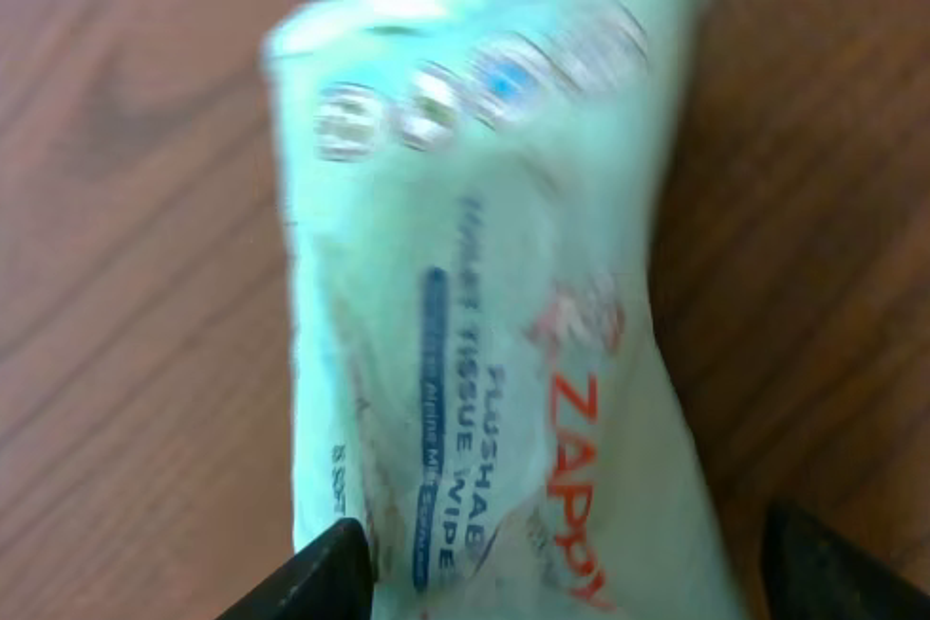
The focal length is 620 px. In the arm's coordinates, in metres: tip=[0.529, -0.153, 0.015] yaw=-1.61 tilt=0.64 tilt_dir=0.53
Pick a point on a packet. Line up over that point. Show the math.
Packet: at (477, 114)
Going straight down, the gripper lands at: (549, 564)
Offset right in the picture ≈ -0.010 m
Offset up in the picture ≈ 0.071 m
Picture right, in the arm's axes = (cos(yaw), sin(yaw)) = (cos(-1.61), sin(-1.61)) = (-0.039, -0.999)
Picture up, in the arm's axes = (-sin(yaw), cos(yaw)) = (0.999, -0.039)
Move = offset right * picture right + offset up * picture up = -0.010 * (-0.039, -0.999) + 0.071 * (0.999, -0.039) = (0.071, 0.007) m
Goal = tip + move = (0.529, -0.153) + (0.071, 0.007) = (0.600, -0.146) m
Distance to move = sqrt(0.071^2 + 0.007^2) = 0.071 m
Lined up before moving (within 0.02 m)? 0.071 >= 0.02, so no
